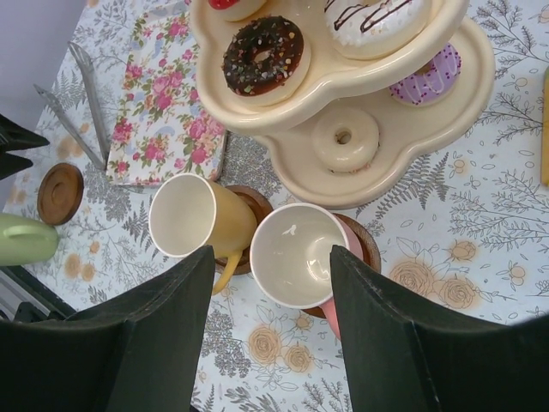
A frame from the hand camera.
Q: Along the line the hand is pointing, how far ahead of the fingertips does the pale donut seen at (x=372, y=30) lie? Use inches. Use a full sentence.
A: Along the tool axis, the pale donut seen at (x=372, y=30) sits beyond the tool tip by 5.4 inches.
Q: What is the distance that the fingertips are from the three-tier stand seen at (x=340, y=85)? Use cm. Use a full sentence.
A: Distance from the claw tips to the three-tier stand seen at (x=340, y=85) is estimated at 13.8 centimeters.
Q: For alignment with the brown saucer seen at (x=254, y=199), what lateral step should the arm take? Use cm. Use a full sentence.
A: The lateral shift required before the jaws line up with the brown saucer seen at (x=254, y=199) is 2.4 centimeters to the left.
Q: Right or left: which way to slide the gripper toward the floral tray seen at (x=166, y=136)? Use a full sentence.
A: To grasp the floral tray seen at (x=166, y=136), the jaws have to slide left.
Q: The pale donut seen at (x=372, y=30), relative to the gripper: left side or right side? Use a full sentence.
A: In the photo, the pale donut seen at (x=372, y=30) is found to the right of the gripper.
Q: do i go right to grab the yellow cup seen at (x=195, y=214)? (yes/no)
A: no
